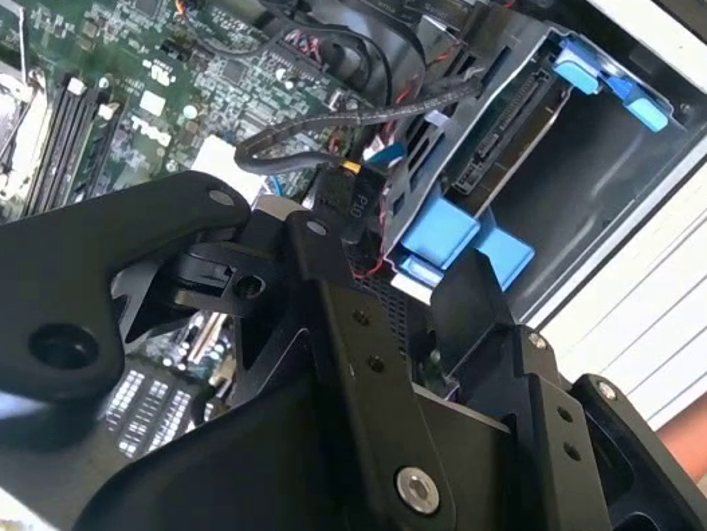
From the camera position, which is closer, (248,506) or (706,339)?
(248,506)

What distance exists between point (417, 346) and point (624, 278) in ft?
0.69

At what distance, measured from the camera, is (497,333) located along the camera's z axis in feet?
0.40

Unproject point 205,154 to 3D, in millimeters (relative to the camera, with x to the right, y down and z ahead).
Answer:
(-95, -71, 346)

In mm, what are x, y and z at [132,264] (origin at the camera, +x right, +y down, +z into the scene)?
(-33, 0, 81)

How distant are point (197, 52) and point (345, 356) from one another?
293mm

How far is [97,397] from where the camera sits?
6.3 cm

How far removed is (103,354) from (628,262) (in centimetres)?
41.1

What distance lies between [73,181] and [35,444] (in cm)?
32.2

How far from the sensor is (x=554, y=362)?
0.11 m

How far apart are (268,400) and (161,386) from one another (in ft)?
1.31

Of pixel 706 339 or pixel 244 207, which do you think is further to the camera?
pixel 706 339

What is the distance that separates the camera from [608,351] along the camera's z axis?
1.441 feet

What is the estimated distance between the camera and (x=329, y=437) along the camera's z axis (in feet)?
0.24

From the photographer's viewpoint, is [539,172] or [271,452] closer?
[271,452]

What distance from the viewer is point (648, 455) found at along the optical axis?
3.83 inches

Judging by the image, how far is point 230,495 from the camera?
61mm

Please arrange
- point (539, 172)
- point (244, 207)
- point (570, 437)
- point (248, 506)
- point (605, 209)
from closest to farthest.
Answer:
1. point (248, 506)
2. point (570, 437)
3. point (244, 207)
4. point (605, 209)
5. point (539, 172)

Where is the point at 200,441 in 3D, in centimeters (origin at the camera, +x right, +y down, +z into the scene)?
(-1.9, 2.2, 6.6)

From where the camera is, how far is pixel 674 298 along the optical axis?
1.345 feet

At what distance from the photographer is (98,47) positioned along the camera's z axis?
32.2 centimetres

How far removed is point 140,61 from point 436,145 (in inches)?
7.75

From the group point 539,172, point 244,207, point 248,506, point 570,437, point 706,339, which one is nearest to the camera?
point 248,506
